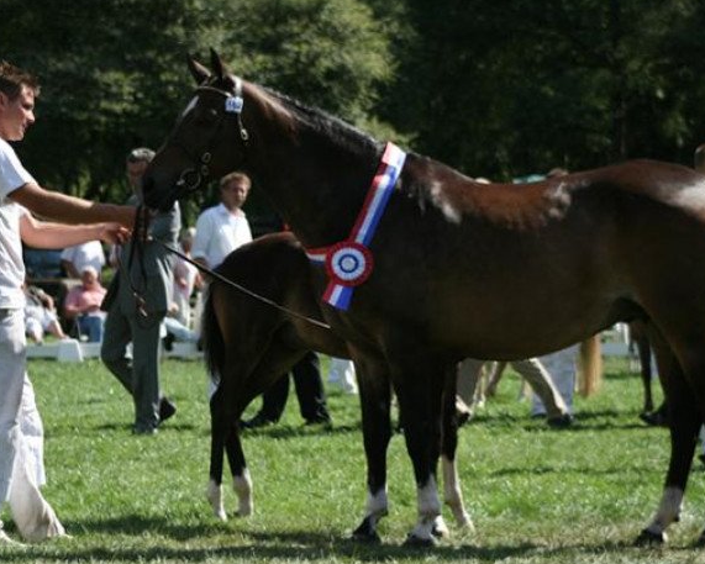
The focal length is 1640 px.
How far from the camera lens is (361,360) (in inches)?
348

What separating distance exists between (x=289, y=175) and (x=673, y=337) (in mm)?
2098

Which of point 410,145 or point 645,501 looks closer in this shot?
point 645,501

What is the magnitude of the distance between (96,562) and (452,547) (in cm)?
183

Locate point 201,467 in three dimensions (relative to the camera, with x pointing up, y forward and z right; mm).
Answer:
(-1340, 11862, -1090)

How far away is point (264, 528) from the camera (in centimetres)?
923

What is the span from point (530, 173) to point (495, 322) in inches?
1427

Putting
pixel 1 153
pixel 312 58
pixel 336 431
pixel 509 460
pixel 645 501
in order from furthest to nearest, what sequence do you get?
pixel 312 58, pixel 336 431, pixel 509 460, pixel 645 501, pixel 1 153

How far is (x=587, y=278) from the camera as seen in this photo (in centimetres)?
818

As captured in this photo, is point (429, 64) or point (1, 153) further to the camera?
point (429, 64)

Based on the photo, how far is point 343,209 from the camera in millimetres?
8329

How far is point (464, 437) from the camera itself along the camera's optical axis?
45.3ft

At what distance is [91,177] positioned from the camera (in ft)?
143

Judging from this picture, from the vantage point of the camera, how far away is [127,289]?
46.2 ft

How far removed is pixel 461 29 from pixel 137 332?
30.0 metres

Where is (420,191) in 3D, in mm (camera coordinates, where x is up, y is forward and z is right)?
(457, 8304, 344)

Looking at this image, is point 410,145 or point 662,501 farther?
point 410,145

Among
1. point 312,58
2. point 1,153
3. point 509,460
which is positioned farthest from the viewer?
point 312,58

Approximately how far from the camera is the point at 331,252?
8.22m

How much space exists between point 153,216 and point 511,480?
372 cm

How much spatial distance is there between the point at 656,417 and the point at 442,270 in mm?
7565

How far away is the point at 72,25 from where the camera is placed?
38217mm

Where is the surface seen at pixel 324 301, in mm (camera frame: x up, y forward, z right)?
(-100, 8321, -144)
